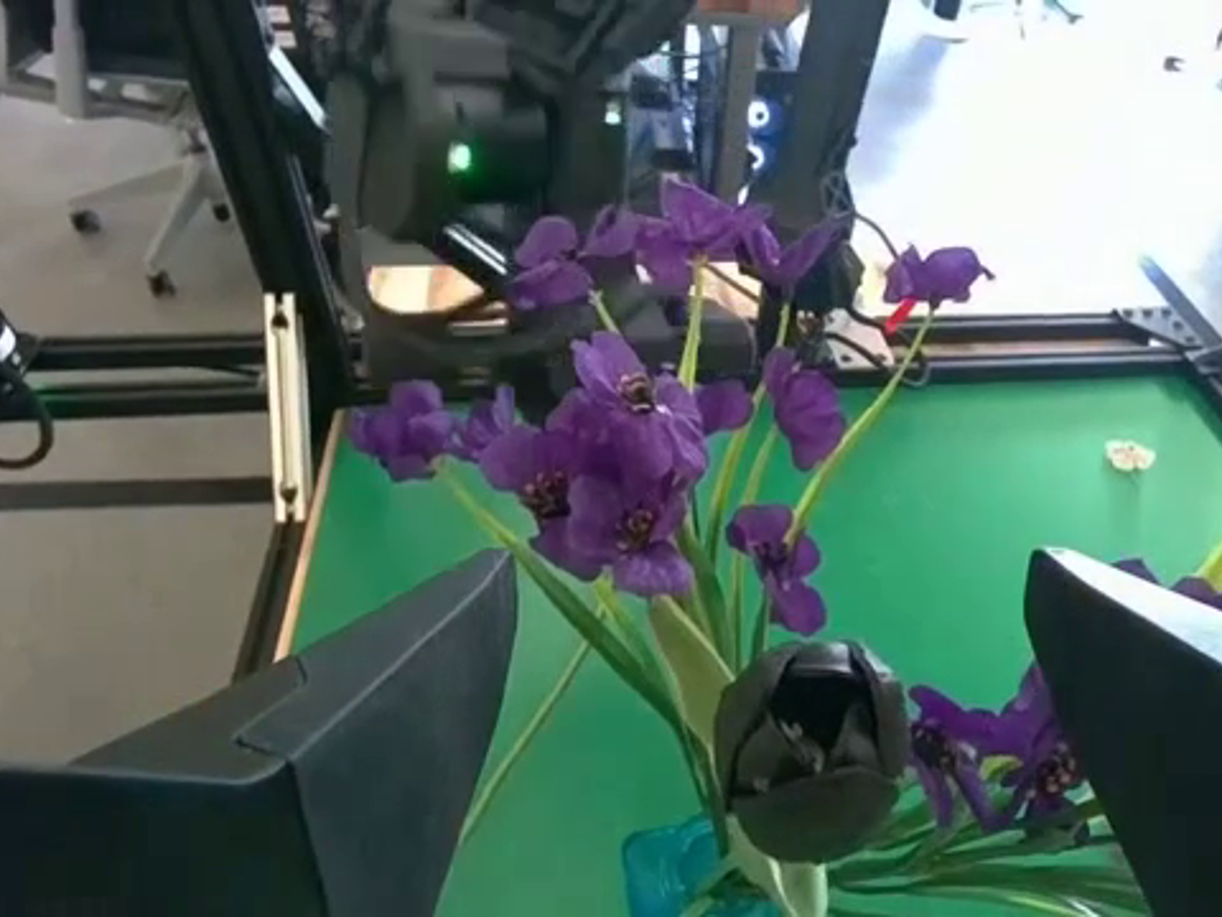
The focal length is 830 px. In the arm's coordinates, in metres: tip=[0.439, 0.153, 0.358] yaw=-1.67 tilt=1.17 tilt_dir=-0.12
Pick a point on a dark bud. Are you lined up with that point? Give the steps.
Dark bud: pixel (810, 727)
Going straight down, the gripper lands at: (766, 733)
Error right in the picture: about 0.008 m
Error up in the picture: about 0.002 m
Picture right, in the arm's axes = (cos(yaw), sin(yaw)) = (cos(-1.67), sin(-1.67)) = (-0.099, -0.995)
Picture up, in the arm's axes = (-sin(yaw), cos(yaw)) = (0.995, -0.099)
Move = error right * picture right + error up * picture up = 0.008 * (-0.099, -0.995) + 0.002 * (0.995, -0.099) = (0.001, -0.008) m
Goal = tip + move = (0.439, 0.153) + (0.001, -0.008) = (0.440, 0.145) m
Distance to move = sqrt(0.001^2 + (-0.008)^2) = 0.008 m
Lined up (within 0.02 m)? 0.008 < 0.02, so yes
